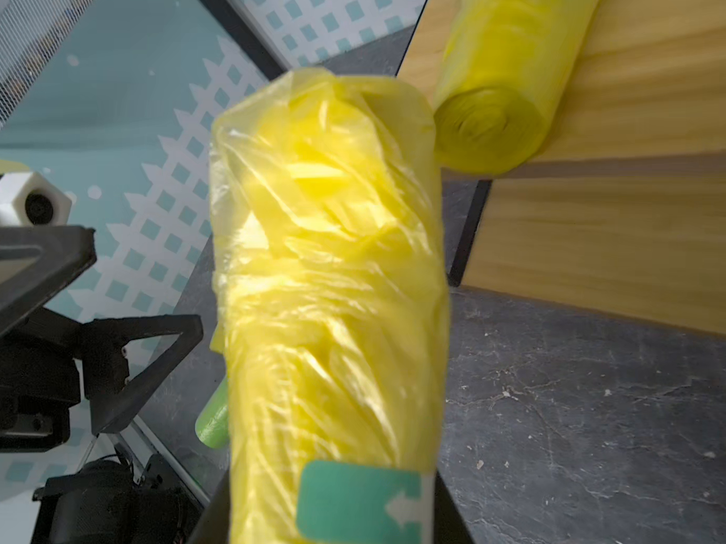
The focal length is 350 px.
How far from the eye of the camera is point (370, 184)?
0.228ft

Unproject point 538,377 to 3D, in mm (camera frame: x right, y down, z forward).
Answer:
(134, 76, 292)

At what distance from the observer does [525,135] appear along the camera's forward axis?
15.2 centimetres

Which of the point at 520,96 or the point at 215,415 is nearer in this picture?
the point at 520,96

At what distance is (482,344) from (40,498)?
435mm

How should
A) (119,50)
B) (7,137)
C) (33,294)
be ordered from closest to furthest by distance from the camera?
1. (33,294)
2. (7,137)
3. (119,50)

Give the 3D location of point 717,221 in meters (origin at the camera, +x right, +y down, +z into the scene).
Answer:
(0.240, -0.032, 0.271)

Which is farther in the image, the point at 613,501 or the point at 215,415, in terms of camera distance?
the point at 215,415

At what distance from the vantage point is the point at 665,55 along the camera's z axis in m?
0.16

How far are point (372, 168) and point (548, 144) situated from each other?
131mm

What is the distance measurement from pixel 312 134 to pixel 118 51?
0.71 meters

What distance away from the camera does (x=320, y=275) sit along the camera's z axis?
6.6 centimetres

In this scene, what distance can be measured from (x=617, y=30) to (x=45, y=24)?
566mm

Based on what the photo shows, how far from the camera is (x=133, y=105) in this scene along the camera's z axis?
58.0 centimetres

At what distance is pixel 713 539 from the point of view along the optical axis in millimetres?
219

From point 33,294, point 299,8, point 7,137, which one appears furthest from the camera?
point 299,8

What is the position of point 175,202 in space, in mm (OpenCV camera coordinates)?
(-371, -128, 656)

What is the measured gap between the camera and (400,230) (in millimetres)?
69

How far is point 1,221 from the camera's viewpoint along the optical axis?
0.17 metres

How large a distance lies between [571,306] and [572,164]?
6.64 inches

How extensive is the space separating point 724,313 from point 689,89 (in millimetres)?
171

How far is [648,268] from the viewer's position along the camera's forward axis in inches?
10.99
